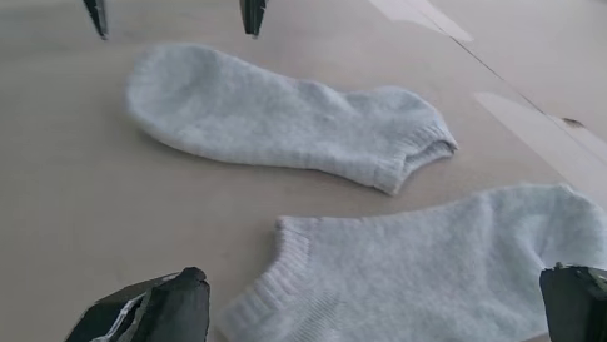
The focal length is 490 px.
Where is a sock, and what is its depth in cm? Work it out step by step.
Pixel: (213, 105)
Edge pixels: (128, 85), (451, 154)
Apparent size = √((451 − 128)² + (154 − 85)²) = 330 px
Real size ≈ 18.6 cm
Depth = focal length × real size ÷ apparent size = 490 × 18.6 ÷ 330 = 27.6 cm
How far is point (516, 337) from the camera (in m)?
0.194
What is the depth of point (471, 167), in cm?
27.3
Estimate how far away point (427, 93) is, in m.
0.325
